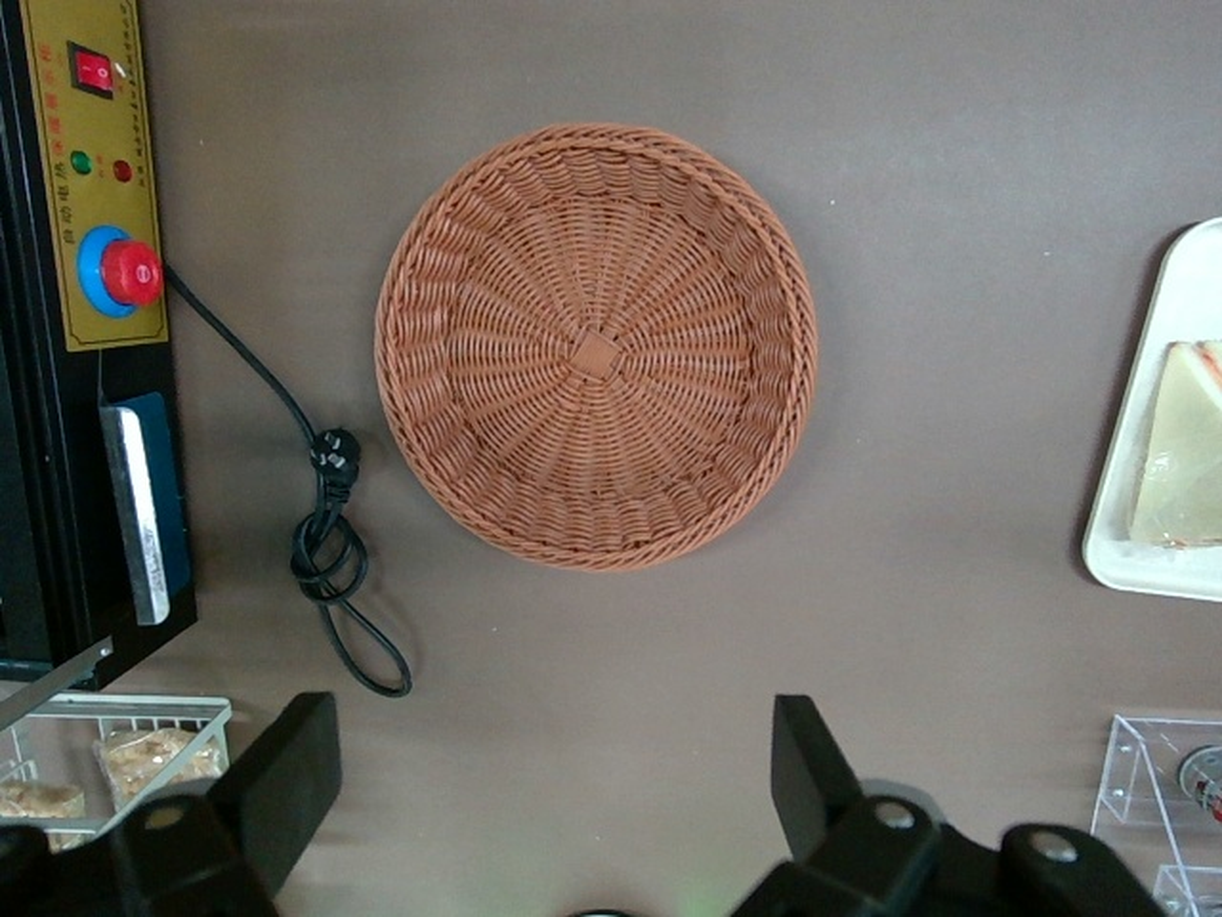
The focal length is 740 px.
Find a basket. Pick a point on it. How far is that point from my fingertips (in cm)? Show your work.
Where the fingertips would meet: pixel (561, 706), depth: about 16.3 cm
Basket: pixel (596, 348), depth: about 52.5 cm
Forward = object depth - fingertip depth = 52.5 - 16.3 = 36.2 cm
Right of the fingertips: about -0.2 cm
Down from the fingertips: about -13.7 cm
Distance = sqrt(forward^2 + right^2 + down^2) = sqrt(36.2^2 + (-0.2)^2 + (-13.7)^2) = 38.7 cm
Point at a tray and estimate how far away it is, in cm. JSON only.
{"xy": [1186, 306], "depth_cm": 50.0}
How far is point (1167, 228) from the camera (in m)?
0.49
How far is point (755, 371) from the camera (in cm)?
52.0
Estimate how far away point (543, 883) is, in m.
0.65
